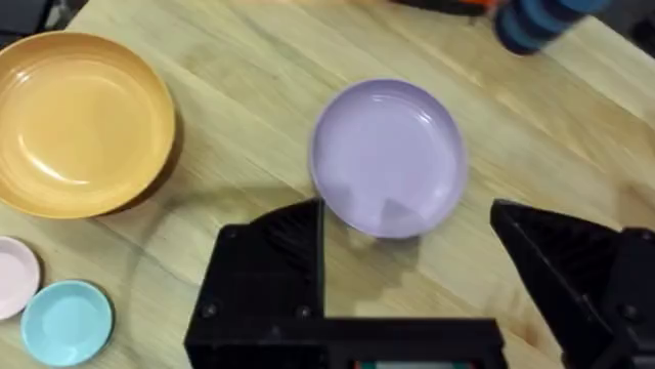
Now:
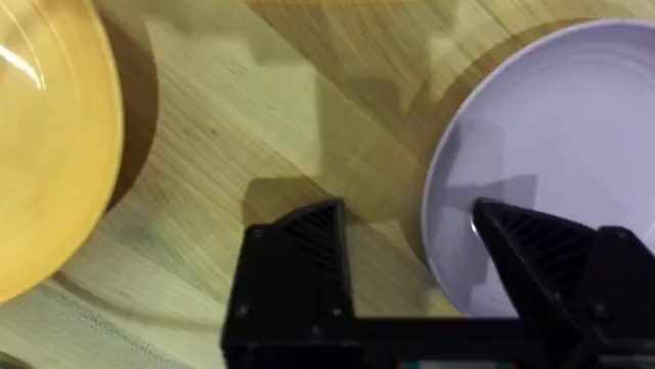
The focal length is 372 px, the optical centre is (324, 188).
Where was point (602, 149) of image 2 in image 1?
[404, 146]
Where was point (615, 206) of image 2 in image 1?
[422, 174]
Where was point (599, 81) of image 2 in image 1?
[390, 115]
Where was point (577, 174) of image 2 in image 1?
[396, 160]
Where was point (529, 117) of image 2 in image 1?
[362, 134]
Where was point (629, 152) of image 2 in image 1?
[419, 146]
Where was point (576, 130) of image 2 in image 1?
[388, 139]
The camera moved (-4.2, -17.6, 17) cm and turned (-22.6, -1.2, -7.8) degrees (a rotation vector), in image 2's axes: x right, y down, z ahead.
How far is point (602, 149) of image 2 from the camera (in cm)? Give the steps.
Match in image 1: (404, 146)
Lens distortion: small
Corrected for the turn = (404, 146) rotated by (22.6, 1.2, 7.8) degrees = (440, -4)
Disparity in x = 440 - 602 = -162 px
Pixels from centre = 440 - 324 = 116 px
Depth = (focal length * move right - pixels from centre * move ahead) / disparity = (372 * (-4.2) - 116 * 17) / (-162) = (-1562.4 - 1972) / (-162) = -3534.4 / (-162) = 21.8 cm
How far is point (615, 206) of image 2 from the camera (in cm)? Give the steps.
Match in image 1: (422, 174)
Lens distortion: small
Corrected for the turn = (422, 174) rotated by (22.6, 1.2, 7.8) degrees = (452, 33)
Disparity in y = 33 - 206 = -173 px
Pixels from centre = 33 - 188 = -155 px
Depth = (focal length * move down - pixels from centre * move ahead) / disparity = (372 * (-17.6) - (-155) * 17) / (-173) = (-6547.2 - (-2635)) / (-173) = -3912.2 / (-173) = 22.6 cm
